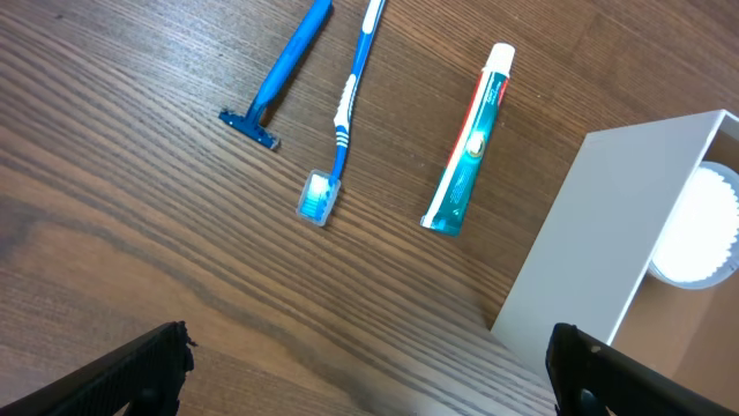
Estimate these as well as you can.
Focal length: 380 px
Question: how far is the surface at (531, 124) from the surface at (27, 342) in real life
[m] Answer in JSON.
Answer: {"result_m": 0.402}

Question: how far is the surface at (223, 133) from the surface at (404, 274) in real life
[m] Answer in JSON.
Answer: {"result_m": 0.170}

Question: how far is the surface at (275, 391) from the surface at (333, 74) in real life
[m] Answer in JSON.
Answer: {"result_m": 0.242}

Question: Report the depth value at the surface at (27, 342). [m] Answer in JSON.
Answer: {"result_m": 0.258}

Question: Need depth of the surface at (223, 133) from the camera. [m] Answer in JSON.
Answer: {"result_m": 0.265}

